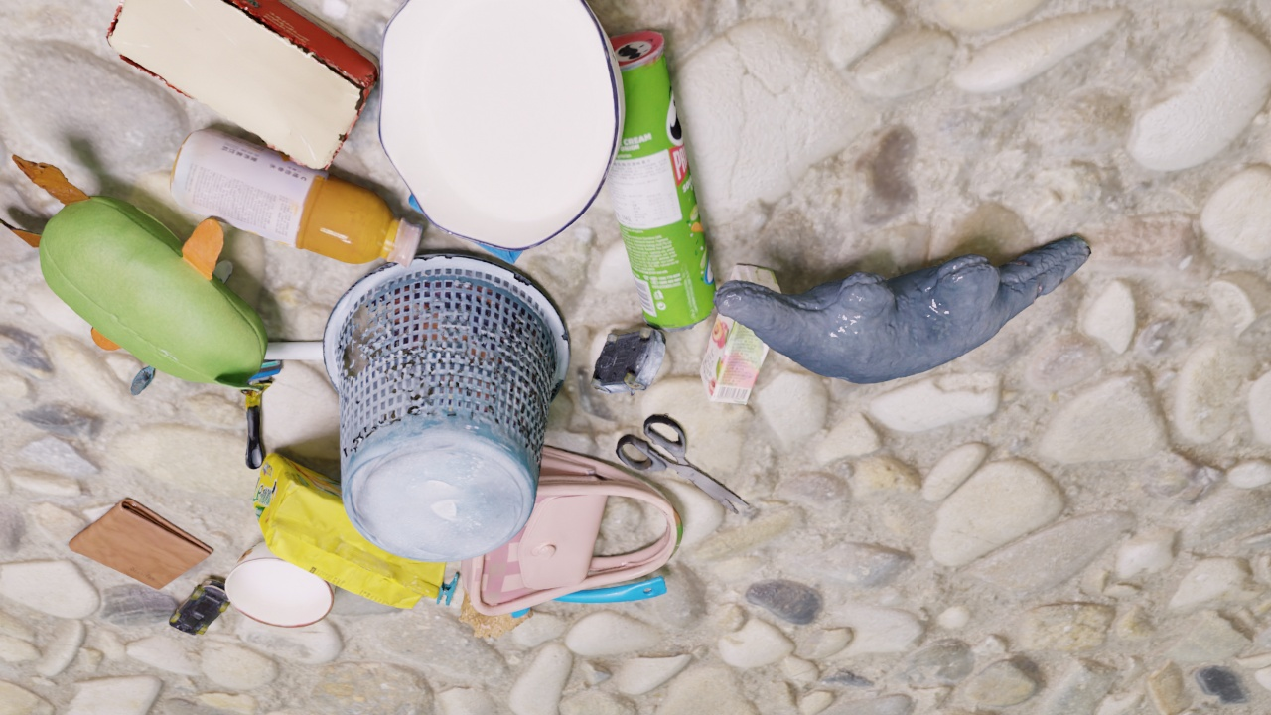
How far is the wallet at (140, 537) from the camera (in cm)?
100.6
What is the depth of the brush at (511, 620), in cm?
104.9
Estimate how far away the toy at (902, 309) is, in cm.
78.7
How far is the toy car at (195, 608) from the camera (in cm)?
105.2
